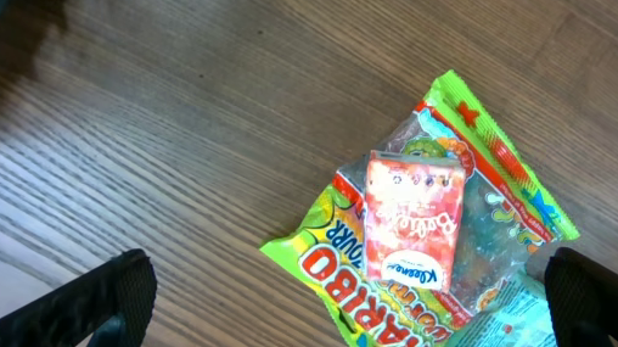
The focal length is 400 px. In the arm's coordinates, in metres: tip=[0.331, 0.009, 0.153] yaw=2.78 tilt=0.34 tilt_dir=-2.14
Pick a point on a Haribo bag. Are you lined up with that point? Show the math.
Haribo bag: pixel (391, 314)
Where the gripper would land: (333, 150)
Gap right in the image: about 0.037 m
Gap up in the image: about -0.100 m
Image right, in the arm's axes = (cos(yaw), sin(yaw)) = (cos(2.78), sin(2.78)) = (-0.935, 0.354)
Image up, in the arm's axes = (-sin(yaw), cos(yaw)) = (-0.354, -0.935)
Move = gap right * image right + gap up * image up = 0.037 * (-0.935, 0.354) + (-0.100) * (-0.354, -0.935) = (0.001, 0.107) m
Target = tip + move = (0.331, 0.009) + (0.001, 0.107) = (0.332, 0.116) m
Length of the move = sqrt(0.001^2 + 0.107^2) = 0.107 m
Lined up (within 0.02 m)? 0.107 >= 0.02, so no
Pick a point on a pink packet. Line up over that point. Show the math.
Pink packet: pixel (415, 184)
Where the gripper would land: (333, 150)
Gap right in the image: about 0.042 m
Gap up in the image: about -0.007 m
Image right, in the arm's axes = (cos(yaw), sin(yaw)) = (cos(2.78), sin(2.78)) = (-0.935, 0.354)
Image up, in the arm's axes = (-sin(yaw), cos(yaw)) = (-0.354, -0.935)
Move = gap right * image right + gap up * image up = 0.042 * (-0.935, 0.354) + (-0.007) * (-0.354, -0.935) = (-0.037, 0.021) m
Target = tip + move = (0.331, 0.009) + (-0.037, 0.021) = (0.294, 0.030) m
Length of the move = sqrt((-0.037)^2 + 0.021^2) = 0.043 m
Lined up already (within 0.02 m)? 0.043 >= 0.02, so no
